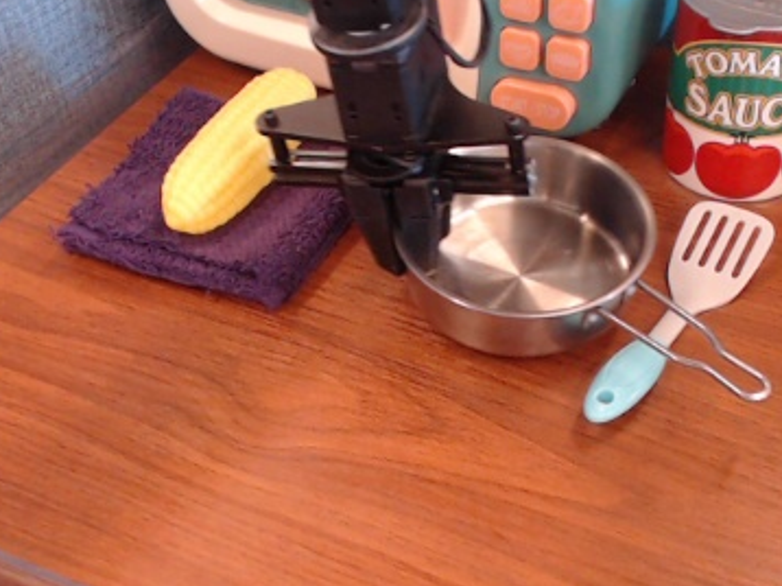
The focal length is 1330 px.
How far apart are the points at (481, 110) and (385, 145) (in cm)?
3.7
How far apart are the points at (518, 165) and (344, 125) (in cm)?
6.5
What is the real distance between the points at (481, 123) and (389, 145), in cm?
3.4
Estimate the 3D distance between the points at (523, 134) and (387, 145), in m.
0.049
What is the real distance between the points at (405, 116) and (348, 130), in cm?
2.3
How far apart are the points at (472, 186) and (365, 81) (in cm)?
6.0
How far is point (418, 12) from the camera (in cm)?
44.5
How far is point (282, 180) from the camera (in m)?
0.510
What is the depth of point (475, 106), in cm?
48.1
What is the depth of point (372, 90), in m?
0.458
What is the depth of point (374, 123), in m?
0.469
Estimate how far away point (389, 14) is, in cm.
43.2
